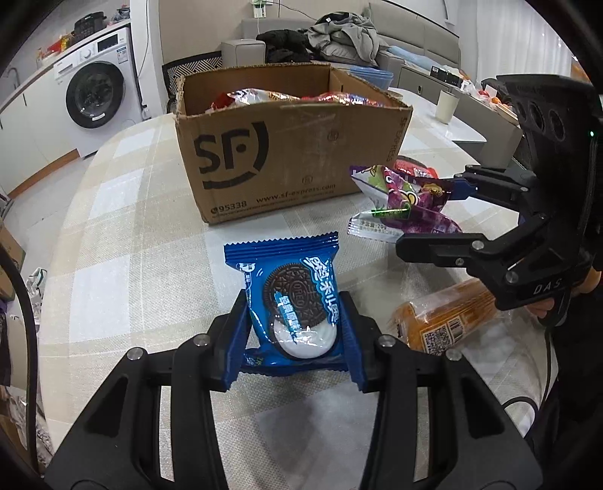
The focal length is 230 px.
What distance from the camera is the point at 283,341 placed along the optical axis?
0.098 meters

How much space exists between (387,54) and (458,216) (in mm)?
2673

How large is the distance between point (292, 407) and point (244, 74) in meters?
0.374

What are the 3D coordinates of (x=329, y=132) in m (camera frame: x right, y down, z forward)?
(0.031, -0.091, 0.183)

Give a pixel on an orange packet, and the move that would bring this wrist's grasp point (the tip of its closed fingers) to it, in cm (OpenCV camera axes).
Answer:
(445, 317), offset (10.2, 1.8, -0.6)

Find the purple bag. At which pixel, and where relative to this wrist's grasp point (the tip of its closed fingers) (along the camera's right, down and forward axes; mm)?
(407, 204), offset (77, -58, 11)

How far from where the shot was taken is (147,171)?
0.948 ft

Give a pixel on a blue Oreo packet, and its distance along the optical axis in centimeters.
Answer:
[292,298], 10.9 centimeters

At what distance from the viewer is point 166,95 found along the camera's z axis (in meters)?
1.934

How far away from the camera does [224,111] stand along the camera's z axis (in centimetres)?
14.1

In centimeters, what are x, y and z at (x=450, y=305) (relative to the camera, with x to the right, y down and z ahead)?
(11.0, 4.7, 13.0)

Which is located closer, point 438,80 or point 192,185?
point 192,185

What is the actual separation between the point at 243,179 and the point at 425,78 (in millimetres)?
2145

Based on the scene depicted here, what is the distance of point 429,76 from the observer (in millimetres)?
1340

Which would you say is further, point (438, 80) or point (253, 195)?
point (438, 80)

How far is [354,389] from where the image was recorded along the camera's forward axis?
0.132 meters

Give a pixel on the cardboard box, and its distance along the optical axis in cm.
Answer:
(286, 158), 19.2 cm

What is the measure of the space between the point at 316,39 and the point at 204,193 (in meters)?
2.808

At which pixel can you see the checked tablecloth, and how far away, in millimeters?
(124,234), 210 millimeters

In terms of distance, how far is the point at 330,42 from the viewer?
188.6 cm

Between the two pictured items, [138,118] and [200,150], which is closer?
[200,150]

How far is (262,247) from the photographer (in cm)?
12.1

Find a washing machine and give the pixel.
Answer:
(98, 102)
